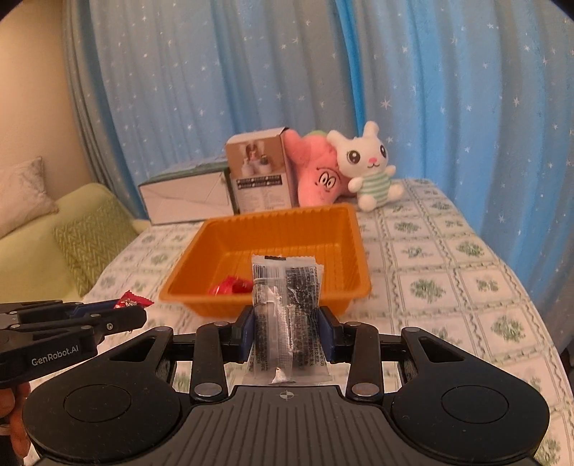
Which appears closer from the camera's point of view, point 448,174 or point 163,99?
point 448,174

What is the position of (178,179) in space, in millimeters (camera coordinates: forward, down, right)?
(610, -169, -264)

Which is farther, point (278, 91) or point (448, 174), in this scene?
point (278, 91)

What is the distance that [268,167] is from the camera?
57.9 centimetres

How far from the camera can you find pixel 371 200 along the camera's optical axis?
1.731ft

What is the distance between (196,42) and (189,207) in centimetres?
63.8

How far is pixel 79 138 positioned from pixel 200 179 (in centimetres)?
133.8

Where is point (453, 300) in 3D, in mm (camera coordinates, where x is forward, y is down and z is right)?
(309, 72, 227)

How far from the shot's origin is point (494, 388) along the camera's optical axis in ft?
0.152

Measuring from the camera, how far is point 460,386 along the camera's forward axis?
0.166 feet

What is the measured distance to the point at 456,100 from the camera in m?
0.553

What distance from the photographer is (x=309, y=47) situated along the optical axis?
1.881 ft

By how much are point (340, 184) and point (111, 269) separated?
0.567 meters

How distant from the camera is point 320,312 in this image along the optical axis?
0.122 m

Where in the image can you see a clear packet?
(287, 315)

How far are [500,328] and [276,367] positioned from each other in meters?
0.306

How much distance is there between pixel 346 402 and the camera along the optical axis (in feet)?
0.178

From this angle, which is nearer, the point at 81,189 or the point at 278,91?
the point at 278,91
